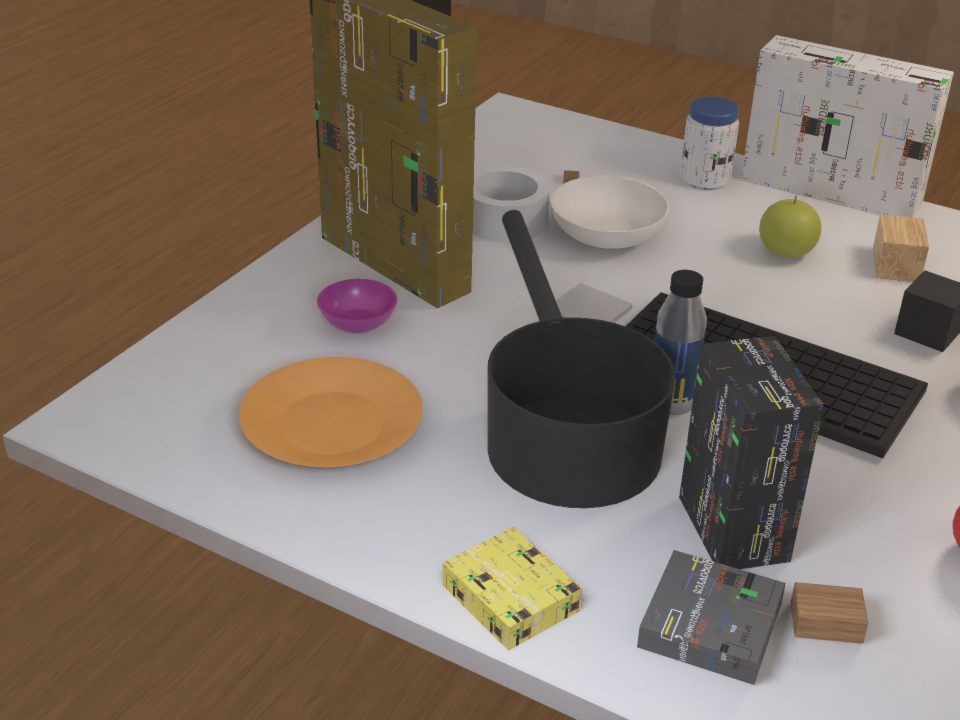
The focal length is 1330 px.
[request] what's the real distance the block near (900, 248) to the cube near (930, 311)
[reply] About 0.13 m apart.
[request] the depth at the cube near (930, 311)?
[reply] It's 1.39 m away.
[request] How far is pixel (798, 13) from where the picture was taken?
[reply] Approximately 4.16 m.
